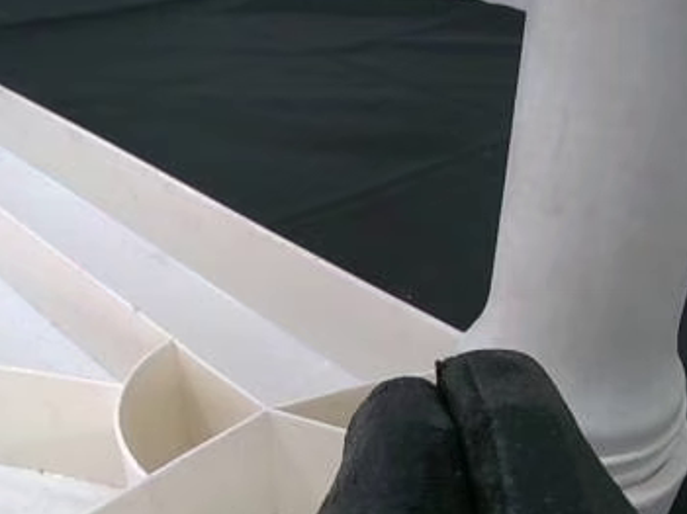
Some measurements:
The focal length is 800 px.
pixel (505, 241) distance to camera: 0.145 m
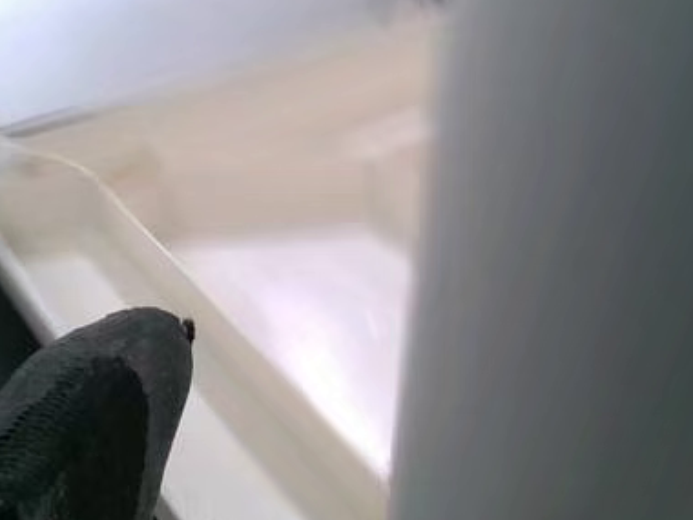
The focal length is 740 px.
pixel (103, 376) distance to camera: 0.077 m
